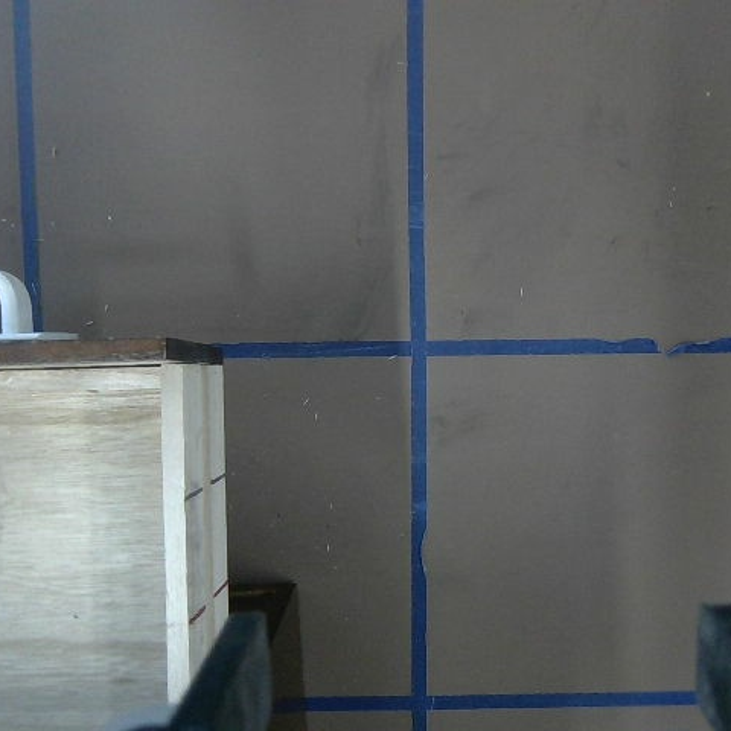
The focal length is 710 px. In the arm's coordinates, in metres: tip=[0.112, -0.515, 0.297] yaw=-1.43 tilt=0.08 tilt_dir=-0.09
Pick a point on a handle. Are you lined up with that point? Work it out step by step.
Handle: at (14, 297)
Spot straight below the gripper: (440, 444)
Gap right in the picture ≈ -0.186 m
Gap up in the picture ≈ 0.090 m
Picture right, in the arm's axes = (cos(yaw), sin(yaw)) = (cos(-1.43), sin(-1.43)) = (0.140, -0.990)
Picture up, in the arm's axes = (-sin(yaw), cos(yaw)) = (0.990, 0.140)
Move = gap right · picture right + gap up · picture up = -0.186 · (0.140, -0.990) + 0.090 · (0.990, 0.140) = (0.063, 0.197) m
Target = tip + move = (0.112, -0.515) + (0.063, 0.197) = (0.175, -0.318) m
Distance to move = √(0.063² + 0.197²) = 0.207 m
Lined up (within 0.02 m)? 0.207 ≥ 0.02, so no
